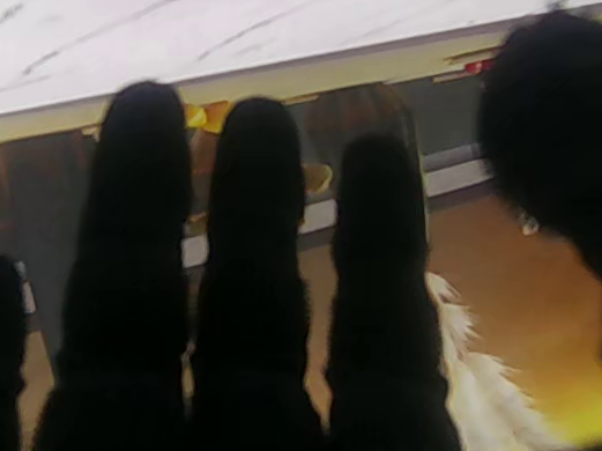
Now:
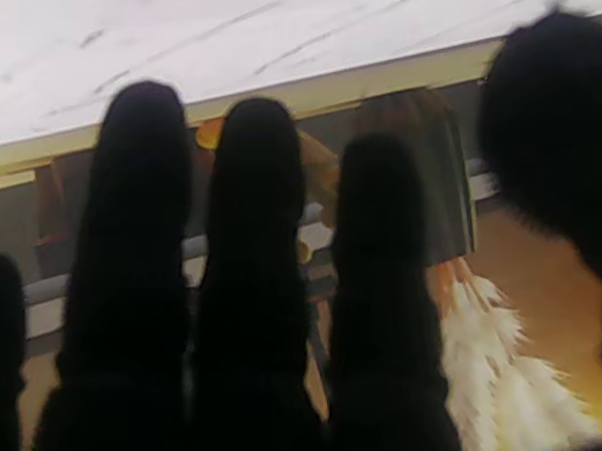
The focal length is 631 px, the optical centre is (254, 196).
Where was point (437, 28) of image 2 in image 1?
[385, 18]
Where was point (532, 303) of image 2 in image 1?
[481, 299]
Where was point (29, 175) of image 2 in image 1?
out of view
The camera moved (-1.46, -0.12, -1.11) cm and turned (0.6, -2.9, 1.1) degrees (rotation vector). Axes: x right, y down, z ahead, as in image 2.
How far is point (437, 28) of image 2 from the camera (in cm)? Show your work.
Same point in image 1: (385, 18)
Lens distortion: small
With the camera's turn undone = (385, 18) rotated by (-0.6, 2.9, -1.1) degrees = (415, 20)
Disparity in x = 415 - 437 = -22 px
Pixels from centre = 415 - 254 = 161 px
Depth = (focal length * move right - pixels from centre * move ahead) / disparity = (631 * (-1.46) - 161 * (-1.11)) / (-22) = (-921.26 - (-178.71)) / (-22) = -742.55 / (-22) = 33.8 cm
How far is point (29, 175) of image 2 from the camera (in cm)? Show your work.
Same point in image 1: out of view, so can't triangulate
Depth by eye ≈ 57.3 cm
